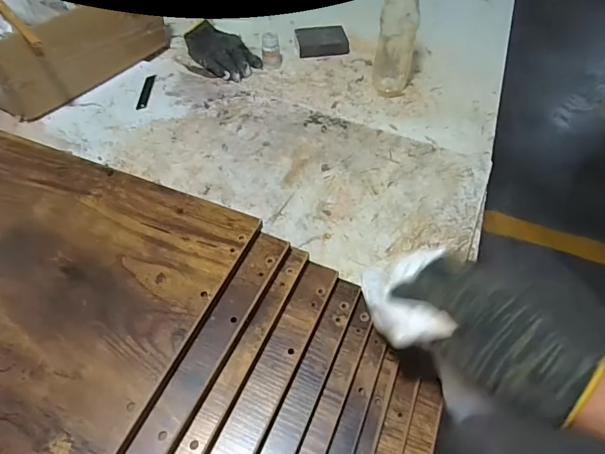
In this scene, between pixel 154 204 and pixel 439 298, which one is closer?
pixel 439 298

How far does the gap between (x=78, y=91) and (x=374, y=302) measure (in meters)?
0.62

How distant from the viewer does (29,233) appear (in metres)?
0.39

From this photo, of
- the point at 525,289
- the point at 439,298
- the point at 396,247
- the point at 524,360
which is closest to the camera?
the point at 524,360

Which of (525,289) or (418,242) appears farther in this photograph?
(525,289)

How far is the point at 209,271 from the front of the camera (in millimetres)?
363

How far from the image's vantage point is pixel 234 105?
2.353 feet

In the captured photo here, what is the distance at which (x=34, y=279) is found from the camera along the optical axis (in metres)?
0.36

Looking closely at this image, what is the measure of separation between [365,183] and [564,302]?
1.22 meters

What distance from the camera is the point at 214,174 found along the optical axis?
615 mm

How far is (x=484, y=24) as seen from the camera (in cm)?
97.9

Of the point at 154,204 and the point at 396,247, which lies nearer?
the point at 154,204

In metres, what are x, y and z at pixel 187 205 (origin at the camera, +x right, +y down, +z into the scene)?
(-0.110, -0.021, 0.411)

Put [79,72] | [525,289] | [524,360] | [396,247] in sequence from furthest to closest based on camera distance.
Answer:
[525,289] → [79,72] → [396,247] → [524,360]

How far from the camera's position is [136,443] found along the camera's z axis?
29.0 centimetres

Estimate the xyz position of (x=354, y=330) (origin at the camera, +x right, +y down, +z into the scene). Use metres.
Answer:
(0.048, 0.097, 0.399)

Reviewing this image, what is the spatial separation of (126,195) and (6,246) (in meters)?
0.11

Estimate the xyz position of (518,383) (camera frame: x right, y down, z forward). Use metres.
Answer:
(0.149, 0.108, 0.295)

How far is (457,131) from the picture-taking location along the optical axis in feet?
2.34

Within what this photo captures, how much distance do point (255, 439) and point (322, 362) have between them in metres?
0.08

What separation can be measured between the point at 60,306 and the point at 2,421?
8.6cm

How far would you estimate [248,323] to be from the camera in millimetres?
358

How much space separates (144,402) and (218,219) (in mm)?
167
